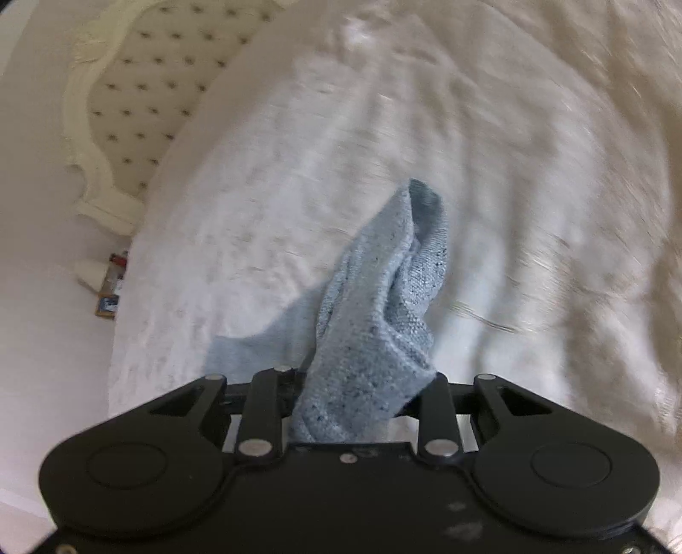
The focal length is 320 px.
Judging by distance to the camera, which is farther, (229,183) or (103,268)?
(103,268)

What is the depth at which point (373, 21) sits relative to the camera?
13.50 inches

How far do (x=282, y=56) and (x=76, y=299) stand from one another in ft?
7.276

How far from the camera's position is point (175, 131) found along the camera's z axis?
4.455 ft

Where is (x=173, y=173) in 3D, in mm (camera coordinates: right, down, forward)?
(-671, -442, 1031)

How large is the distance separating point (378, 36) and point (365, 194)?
26.8cm

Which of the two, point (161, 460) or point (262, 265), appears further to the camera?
point (262, 265)

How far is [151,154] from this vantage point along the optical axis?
142.6 centimetres

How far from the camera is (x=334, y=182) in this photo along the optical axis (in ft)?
0.891

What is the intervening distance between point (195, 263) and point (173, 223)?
0.389m

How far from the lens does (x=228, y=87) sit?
911 millimetres

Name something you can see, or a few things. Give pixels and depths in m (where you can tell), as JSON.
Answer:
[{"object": "pants", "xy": [375, 307]}, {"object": "tufted cream headboard", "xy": [141, 98], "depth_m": 1.147}, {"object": "bedspread", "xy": [511, 170], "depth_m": 0.149}]

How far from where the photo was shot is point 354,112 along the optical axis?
286 mm

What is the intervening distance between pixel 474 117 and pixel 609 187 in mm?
102

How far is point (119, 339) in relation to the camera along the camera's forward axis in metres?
0.920

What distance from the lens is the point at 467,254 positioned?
156mm

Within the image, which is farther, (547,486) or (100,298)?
(100,298)

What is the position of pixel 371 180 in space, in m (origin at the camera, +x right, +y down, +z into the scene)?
(0.019, -0.082, 0.233)
